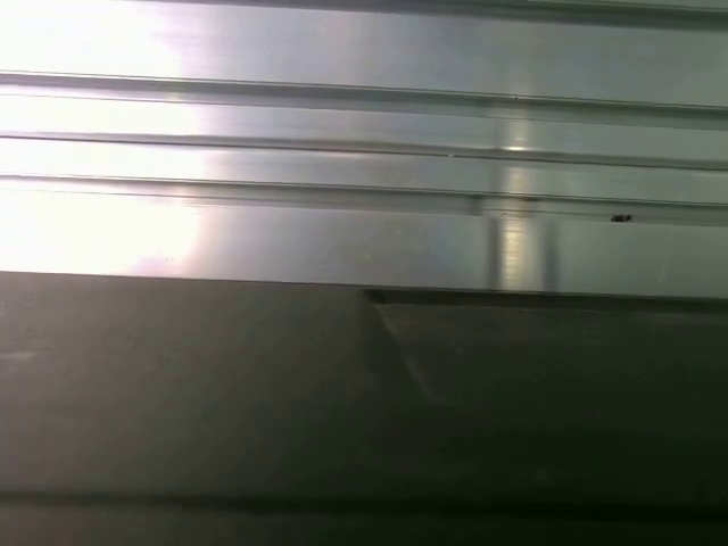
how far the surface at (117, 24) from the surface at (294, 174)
91 mm

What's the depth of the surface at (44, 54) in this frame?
178 mm

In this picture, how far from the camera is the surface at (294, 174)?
189 mm

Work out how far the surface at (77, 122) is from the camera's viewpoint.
183 mm

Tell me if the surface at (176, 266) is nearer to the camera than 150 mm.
no

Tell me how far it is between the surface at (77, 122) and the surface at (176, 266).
70 mm

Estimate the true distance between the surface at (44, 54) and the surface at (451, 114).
165 mm

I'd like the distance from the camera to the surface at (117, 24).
178 mm

